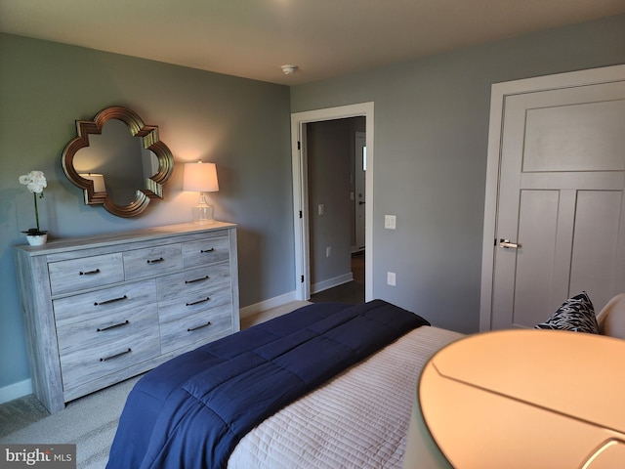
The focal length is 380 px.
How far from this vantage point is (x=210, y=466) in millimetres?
1223

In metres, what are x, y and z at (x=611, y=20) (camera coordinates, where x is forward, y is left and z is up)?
(2.35, -1.83, 1.31)

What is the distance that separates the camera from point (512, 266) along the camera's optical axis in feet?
9.53

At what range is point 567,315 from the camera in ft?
4.59

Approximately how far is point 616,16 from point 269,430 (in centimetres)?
299

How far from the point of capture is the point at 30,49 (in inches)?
99.5

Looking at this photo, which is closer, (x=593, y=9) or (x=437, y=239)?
(x=593, y=9)

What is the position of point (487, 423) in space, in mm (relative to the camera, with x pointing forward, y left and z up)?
(532, -243, -262)

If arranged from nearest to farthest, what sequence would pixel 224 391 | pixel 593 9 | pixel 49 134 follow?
1. pixel 224 391
2. pixel 593 9
3. pixel 49 134

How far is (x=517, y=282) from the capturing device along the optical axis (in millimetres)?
2898

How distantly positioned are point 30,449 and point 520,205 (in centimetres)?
343

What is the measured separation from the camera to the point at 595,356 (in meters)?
0.57

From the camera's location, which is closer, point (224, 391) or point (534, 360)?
point (534, 360)

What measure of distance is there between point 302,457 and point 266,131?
3382 millimetres

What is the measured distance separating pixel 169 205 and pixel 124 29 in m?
1.40

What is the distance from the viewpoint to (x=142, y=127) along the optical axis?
305cm

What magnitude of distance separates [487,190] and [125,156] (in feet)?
9.27

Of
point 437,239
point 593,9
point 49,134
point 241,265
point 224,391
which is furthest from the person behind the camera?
point 241,265

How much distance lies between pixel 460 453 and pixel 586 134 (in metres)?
2.72

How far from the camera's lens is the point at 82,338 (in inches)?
99.0

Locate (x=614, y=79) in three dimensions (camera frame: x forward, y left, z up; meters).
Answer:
(2.37, -1.87, 0.96)

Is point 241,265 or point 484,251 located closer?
point 484,251

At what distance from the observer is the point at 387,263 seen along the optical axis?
12.0ft
